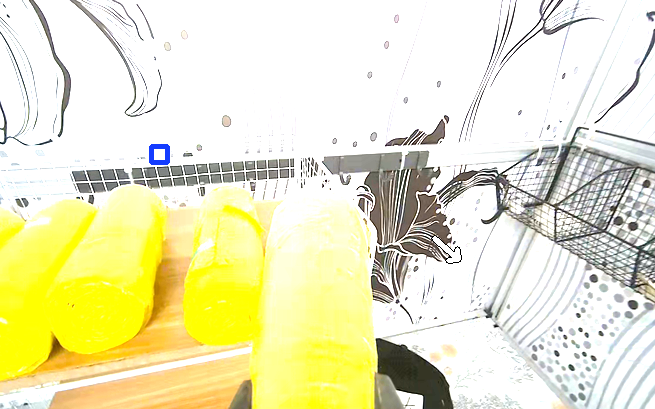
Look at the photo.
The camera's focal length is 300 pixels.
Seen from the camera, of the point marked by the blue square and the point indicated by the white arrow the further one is the point indicated by the white arrow.
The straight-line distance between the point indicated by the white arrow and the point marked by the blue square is 0.65 m.
